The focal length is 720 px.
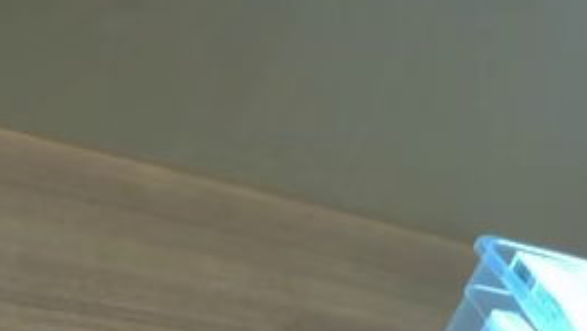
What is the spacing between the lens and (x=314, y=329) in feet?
1.572

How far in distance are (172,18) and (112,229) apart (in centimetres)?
17.8

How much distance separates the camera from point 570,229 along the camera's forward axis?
748 mm

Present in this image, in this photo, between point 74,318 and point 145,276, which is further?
point 145,276

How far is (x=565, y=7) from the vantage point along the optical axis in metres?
0.639

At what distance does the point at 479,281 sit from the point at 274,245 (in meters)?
0.173

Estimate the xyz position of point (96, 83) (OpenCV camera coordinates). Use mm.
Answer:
(-160, -67, 578)

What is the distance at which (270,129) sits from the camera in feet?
2.073

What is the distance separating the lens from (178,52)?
58.3cm

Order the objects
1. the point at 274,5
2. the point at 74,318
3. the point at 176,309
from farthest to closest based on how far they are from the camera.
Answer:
1. the point at 274,5
2. the point at 176,309
3. the point at 74,318

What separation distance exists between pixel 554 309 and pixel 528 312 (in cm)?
1.9

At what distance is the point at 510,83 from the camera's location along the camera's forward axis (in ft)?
2.167

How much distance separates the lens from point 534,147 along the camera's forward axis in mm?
695

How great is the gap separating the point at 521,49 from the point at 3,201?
17.19 inches

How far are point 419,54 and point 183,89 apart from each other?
0.196 meters

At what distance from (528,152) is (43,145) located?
1.409 feet

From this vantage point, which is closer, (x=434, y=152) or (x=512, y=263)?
(x=512, y=263)

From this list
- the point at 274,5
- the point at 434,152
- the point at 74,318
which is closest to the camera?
the point at 74,318

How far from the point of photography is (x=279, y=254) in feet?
1.829

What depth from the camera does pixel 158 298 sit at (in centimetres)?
44.1

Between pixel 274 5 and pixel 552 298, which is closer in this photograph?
pixel 552 298

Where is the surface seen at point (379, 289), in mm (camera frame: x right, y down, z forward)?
(64, 97, 566)

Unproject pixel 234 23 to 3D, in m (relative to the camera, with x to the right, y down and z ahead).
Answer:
(-0.049, -0.111, 0.583)
